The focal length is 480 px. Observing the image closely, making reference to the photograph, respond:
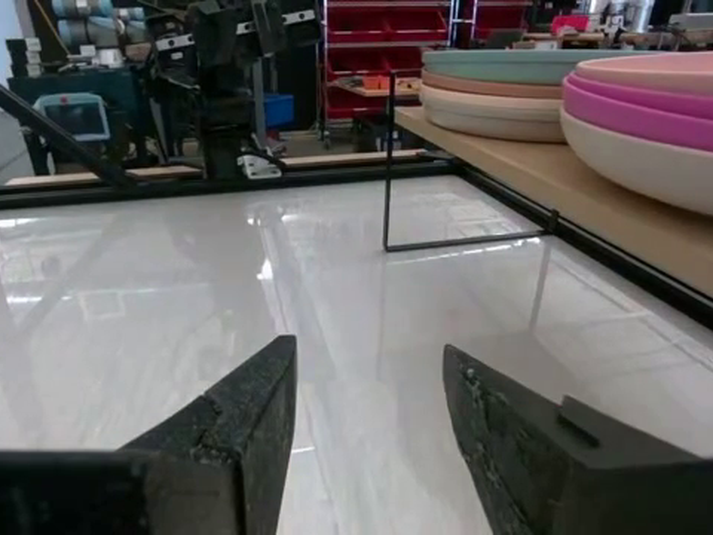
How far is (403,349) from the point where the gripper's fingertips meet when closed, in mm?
255

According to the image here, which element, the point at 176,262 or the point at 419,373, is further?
the point at 176,262

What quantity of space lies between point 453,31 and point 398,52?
1.711 ft

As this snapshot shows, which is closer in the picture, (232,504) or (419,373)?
(232,504)

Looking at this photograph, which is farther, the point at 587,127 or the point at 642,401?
the point at 642,401

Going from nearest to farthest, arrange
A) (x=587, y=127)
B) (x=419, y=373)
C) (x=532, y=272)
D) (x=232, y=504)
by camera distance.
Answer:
1. (x=232, y=504)
2. (x=587, y=127)
3. (x=419, y=373)
4. (x=532, y=272)

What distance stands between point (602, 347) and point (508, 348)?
0.226ft

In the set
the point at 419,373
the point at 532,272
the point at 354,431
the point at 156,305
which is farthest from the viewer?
the point at 532,272

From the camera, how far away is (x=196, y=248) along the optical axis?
51.3cm

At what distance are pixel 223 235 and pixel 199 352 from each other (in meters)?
0.221

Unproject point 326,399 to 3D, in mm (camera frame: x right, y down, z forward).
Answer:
(-20, 85, 309)

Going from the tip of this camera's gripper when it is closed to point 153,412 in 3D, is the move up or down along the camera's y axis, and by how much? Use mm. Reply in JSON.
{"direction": "down", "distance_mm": 74}

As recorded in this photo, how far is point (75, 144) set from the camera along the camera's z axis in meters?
0.598

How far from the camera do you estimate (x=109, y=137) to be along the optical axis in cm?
237.1

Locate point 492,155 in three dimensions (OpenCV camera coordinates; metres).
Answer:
(0.079, -0.066, 0.291)

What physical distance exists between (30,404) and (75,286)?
0.164m

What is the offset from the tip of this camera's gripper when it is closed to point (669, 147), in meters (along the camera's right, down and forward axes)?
(0.106, -0.060, 0.065)

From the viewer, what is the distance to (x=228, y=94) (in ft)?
2.086

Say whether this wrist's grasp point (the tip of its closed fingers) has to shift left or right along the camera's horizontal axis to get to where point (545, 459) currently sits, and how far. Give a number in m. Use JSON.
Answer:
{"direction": "right", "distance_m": 0.024}

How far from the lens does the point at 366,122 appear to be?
3048 mm

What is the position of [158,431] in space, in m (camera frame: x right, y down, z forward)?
(-0.027, 0.022, 0.063)

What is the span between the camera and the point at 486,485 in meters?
0.086

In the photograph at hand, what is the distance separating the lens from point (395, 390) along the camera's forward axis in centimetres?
31.9

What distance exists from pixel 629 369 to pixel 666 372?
24mm

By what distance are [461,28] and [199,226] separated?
430.7 centimetres

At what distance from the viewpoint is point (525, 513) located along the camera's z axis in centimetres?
7.3

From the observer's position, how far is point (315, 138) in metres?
4.271
